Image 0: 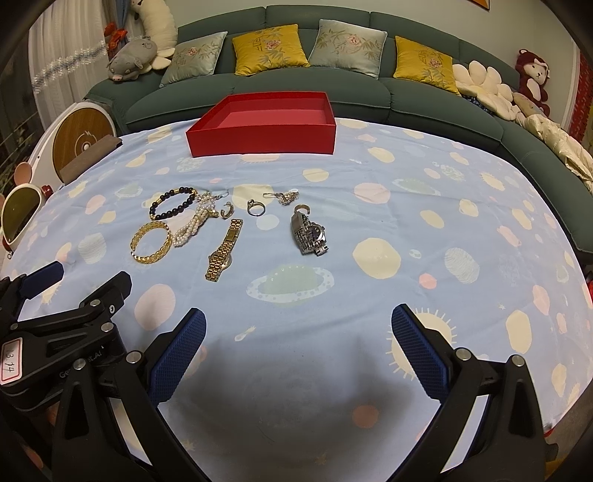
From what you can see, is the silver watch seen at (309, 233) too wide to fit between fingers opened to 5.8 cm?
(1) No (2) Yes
(1) No
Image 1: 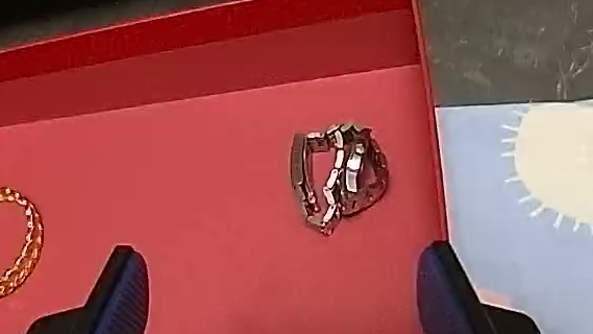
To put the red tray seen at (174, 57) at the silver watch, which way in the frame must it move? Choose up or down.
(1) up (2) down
(2) down
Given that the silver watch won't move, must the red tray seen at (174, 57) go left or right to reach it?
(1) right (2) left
(1) right
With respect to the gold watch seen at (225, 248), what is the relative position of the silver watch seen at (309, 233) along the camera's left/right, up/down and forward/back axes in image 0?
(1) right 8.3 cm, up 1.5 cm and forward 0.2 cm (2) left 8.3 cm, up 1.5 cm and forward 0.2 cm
(1) right 8.3 cm, up 1.5 cm and forward 0.2 cm
